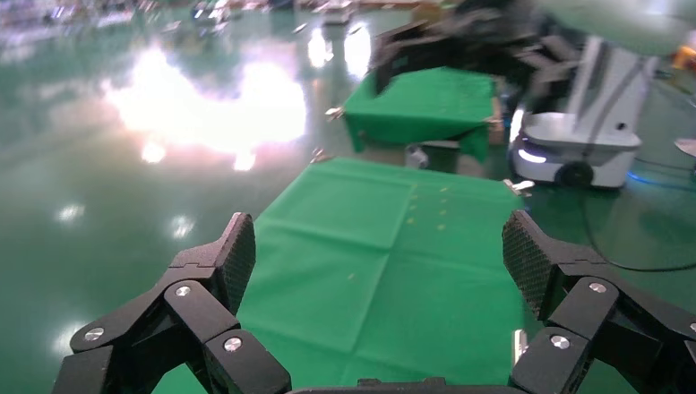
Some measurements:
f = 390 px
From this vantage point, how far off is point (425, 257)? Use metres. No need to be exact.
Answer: 0.82m
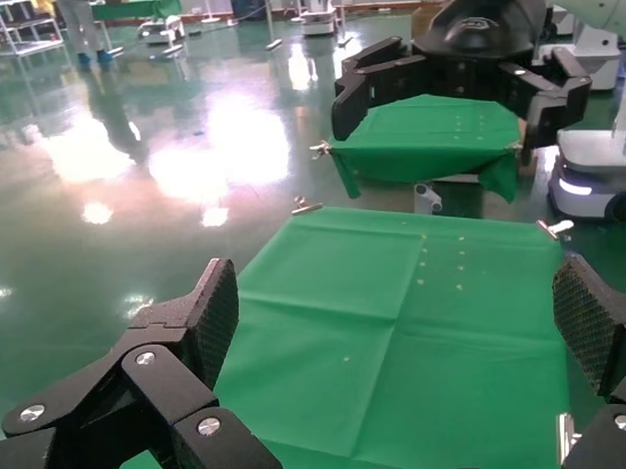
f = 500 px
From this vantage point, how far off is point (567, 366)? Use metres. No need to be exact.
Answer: 0.70m
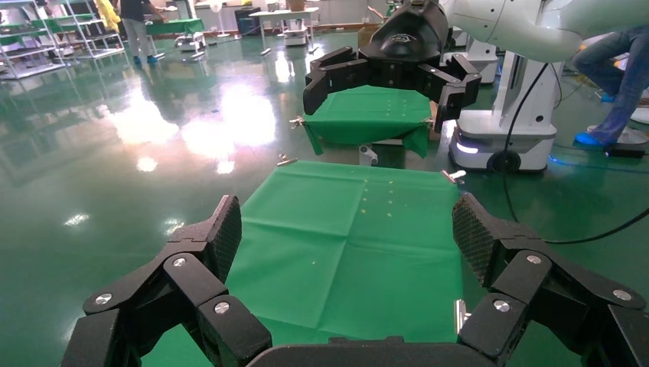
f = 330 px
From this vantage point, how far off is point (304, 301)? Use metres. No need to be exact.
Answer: 0.68m
